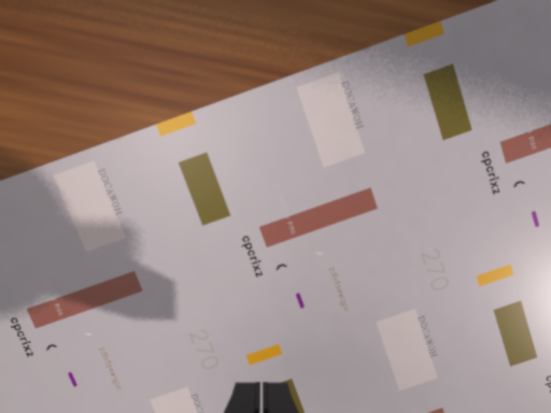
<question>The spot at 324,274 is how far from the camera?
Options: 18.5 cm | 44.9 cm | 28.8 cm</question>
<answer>18.5 cm</answer>
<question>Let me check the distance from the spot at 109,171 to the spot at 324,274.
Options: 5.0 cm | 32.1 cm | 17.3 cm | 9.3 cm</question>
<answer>9.3 cm</answer>
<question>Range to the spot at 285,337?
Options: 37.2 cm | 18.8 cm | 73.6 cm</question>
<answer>18.8 cm</answer>
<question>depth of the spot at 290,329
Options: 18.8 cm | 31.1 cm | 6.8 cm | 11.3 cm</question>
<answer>18.8 cm</answer>
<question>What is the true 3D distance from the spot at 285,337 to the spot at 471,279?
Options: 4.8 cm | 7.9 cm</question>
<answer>7.9 cm</answer>
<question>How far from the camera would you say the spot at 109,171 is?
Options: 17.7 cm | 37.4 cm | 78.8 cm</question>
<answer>17.7 cm</answer>
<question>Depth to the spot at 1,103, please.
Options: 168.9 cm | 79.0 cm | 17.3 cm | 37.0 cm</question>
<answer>17.3 cm</answer>
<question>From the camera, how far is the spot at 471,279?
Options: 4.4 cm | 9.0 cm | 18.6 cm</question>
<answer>18.6 cm</answer>
